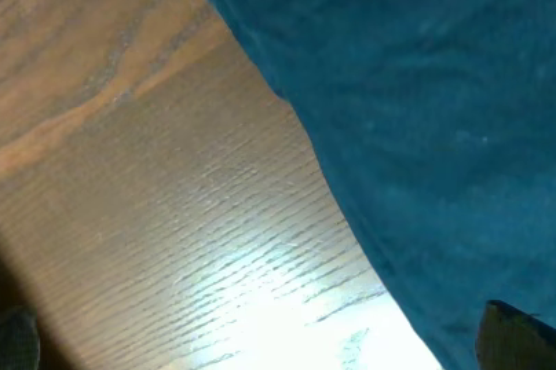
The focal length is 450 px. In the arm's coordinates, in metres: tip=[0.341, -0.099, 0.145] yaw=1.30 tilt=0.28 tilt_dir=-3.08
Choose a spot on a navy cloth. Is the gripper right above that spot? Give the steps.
Navy cloth: pixel (475, 55)
Where the gripper would land: (281, 194)
Error right in the picture ≈ 0.096 m
Error up in the picture ≈ 0.074 m
Picture right, in the arm's axes = (cos(yaw), sin(yaw)) = (cos(1.30), sin(1.30)) = (0.267, 0.964)
Picture up, in the arm's axes = (-sin(yaw), cos(yaw)) = (-0.964, 0.267)
Move = error right × picture right + error up × picture up = 0.096 × (0.267, 0.964) + 0.074 × (-0.964, 0.267) = (-0.046, 0.112) m
New position = tip + move = (0.341, -0.099) + (-0.046, 0.112) = (0.295, 0.013) m
Distance to move = √((-0.046)² + 0.112²) = 0.121 m
Lined up (within 0.02 m)? 0.121 ≥ 0.02, so no
